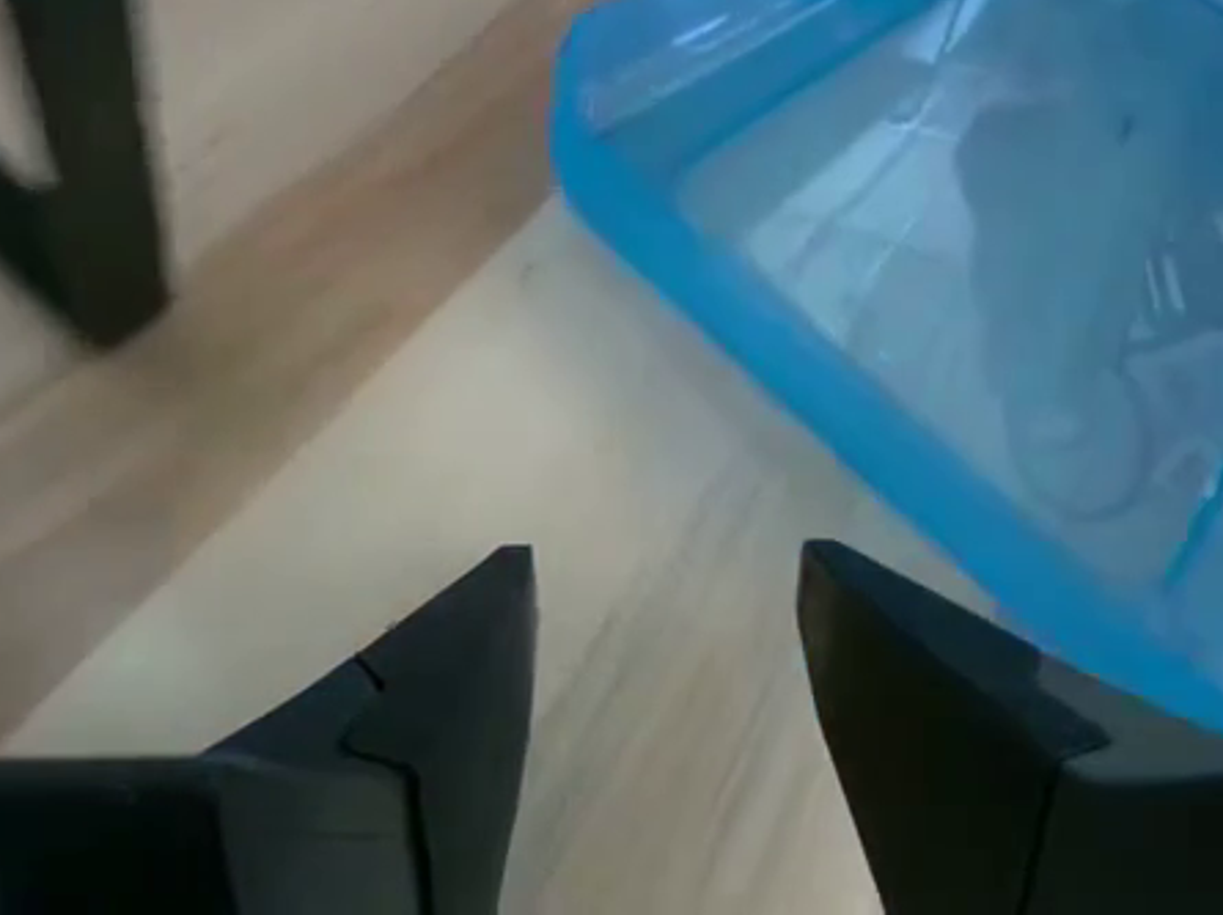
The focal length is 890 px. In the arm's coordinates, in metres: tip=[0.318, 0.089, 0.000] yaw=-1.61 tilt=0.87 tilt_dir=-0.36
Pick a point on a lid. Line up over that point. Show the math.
Lid: pixel (1012, 339)
Spot straight below the gripper: (635, 601)
Gap right in the picture: about 0.074 m
Gap up in the picture: about 0.055 m
Picture right, in the arm's axes = (cos(yaw), sin(yaw)) = (cos(-1.61), sin(-1.61)) = (-0.039, -0.999)
Picture up, in the arm's axes = (-sin(yaw), cos(yaw)) = (0.999, -0.039)
Move = gap right * picture right + gap up * picture up = 0.074 * (-0.039, -0.999) + 0.055 * (0.999, -0.039) = (0.052, -0.076) m
Goal = tip + move = (0.318, 0.089) + (0.052, -0.076) = (0.370, 0.013) m
Length of the move = sqrt(0.052^2 + (-0.076)^2) = 0.092 m
Already lined up (within 0.02 m)? 0.092 >= 0.02, so no
